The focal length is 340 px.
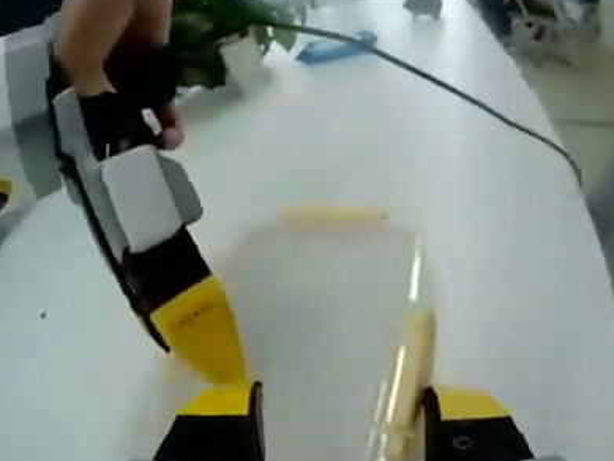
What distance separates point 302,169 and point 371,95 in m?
0.190

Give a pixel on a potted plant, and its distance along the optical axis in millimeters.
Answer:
(224, 19), 527 millimeters

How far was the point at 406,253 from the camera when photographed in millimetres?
239

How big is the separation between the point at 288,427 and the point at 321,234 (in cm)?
15.8

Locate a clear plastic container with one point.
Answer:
(319, 327)

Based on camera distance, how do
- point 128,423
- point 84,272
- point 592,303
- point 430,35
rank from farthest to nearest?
point 430,35
point 84,272
point 128,423
point 592,303

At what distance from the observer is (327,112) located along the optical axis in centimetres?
45.2

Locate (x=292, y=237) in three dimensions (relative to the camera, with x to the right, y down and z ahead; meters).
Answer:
(-0.012, 0.006, 0.290)

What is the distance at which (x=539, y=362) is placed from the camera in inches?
5.86

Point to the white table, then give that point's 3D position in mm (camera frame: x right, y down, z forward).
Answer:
(485, 218), at (140, -10, 237)

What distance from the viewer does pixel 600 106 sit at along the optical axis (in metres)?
1.590

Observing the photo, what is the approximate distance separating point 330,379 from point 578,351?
0.512 ft

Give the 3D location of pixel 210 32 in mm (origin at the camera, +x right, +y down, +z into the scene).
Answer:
(-187, -367, 528)

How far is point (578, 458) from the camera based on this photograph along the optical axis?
0.099 m

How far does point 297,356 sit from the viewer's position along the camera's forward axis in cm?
20.8

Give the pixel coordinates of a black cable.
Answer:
(452, 90)

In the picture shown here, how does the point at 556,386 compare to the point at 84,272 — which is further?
the point at 84,272

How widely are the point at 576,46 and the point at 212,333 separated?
4342mm

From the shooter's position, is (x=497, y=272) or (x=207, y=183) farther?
(x=207, y=183)

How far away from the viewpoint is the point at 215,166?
0.437 m

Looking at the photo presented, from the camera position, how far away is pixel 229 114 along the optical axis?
0.577 m
